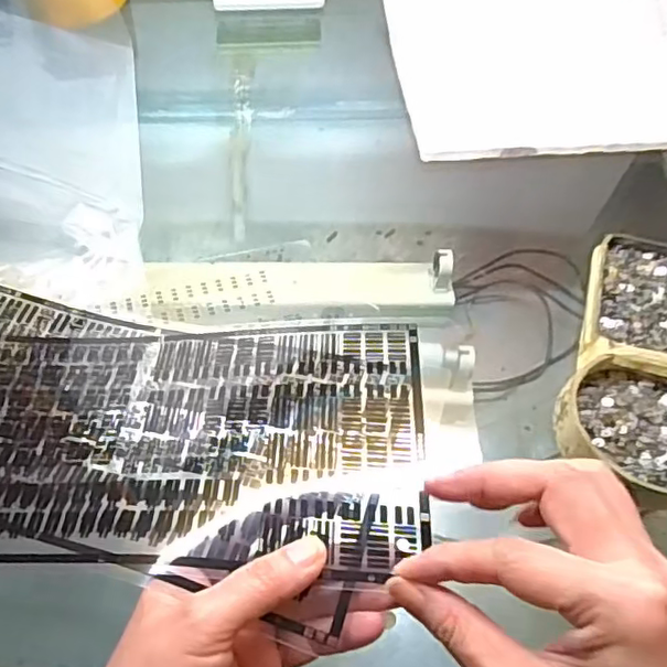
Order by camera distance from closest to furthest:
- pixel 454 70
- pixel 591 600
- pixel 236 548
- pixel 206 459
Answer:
pixel 591 600 → pixel 236 548 → pixel 206 459 → pixel 454 70

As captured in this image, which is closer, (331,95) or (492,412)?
(492,412)

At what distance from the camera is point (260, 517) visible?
27.6 cm

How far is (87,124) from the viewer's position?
49.2cm

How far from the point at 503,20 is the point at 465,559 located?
502 mm

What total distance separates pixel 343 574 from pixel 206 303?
194 mm

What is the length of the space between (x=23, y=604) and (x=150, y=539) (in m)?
0.298

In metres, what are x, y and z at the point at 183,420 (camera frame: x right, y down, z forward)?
(-0.079, 0.046, 0.317)

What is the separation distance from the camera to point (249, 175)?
0.808 metres

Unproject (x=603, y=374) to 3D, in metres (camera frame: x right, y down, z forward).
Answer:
(0.147, 0.025, 0.387)

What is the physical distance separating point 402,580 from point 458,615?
0.92 inches

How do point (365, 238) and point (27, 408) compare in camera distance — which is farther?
point (365, 238)

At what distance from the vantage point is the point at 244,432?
1.005ft

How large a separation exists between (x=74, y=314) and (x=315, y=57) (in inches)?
18.87

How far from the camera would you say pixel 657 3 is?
595 mm

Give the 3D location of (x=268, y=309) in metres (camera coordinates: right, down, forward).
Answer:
(-0.044, -0.014, 0.397)

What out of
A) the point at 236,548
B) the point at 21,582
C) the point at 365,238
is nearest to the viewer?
the point at 236,548

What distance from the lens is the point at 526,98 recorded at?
54.8 centimetres

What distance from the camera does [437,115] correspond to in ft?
1.702

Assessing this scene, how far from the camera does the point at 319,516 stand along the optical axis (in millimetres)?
279

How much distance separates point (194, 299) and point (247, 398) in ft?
0.324

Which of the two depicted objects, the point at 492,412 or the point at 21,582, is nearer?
the point at 21,582

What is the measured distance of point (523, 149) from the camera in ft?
1.642
